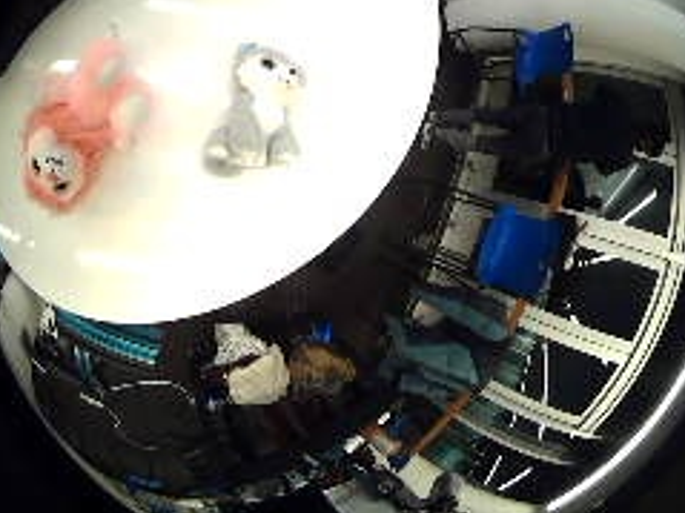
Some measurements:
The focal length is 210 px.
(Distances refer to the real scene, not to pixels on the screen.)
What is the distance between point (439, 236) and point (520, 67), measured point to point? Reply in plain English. Point (439, 236) and point (520, 67) sit about 171.2 cm from each other.
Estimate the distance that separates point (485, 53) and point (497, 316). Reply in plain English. The straight-line distance between point (485, 53) and point (497, 316) is 223.8 cm.
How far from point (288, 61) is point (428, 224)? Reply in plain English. The vector from point (428, 224) to point (288, 61) has a length of 205.7 cm.
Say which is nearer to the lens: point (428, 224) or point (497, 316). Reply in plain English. Comparing how far point (428, 224) and point (497, 316) are from the camera, the nearer is point (497, 316).
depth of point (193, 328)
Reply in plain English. The distance from the camera to point (193, 328) comes out to 100.3 cm.
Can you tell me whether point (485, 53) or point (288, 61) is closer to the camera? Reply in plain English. Measured from the camera, the closer of point (485, 53) and point (288, 61) is point (288, 61).
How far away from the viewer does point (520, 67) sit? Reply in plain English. The scene depth at point (520, 67) is 65.7 cm.
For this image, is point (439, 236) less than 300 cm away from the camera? yes
